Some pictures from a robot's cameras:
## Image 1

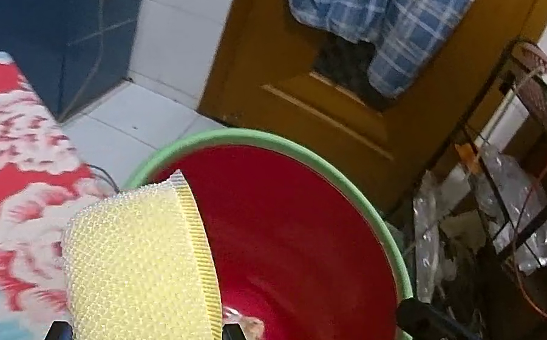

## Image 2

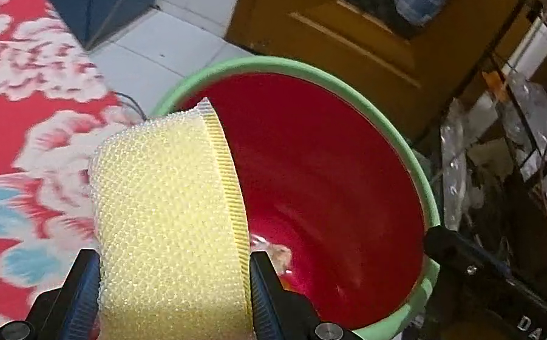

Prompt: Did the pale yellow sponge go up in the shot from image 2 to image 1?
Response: No.

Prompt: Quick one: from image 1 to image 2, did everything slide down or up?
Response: Up.

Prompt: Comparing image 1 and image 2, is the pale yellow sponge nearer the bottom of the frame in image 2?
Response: No.

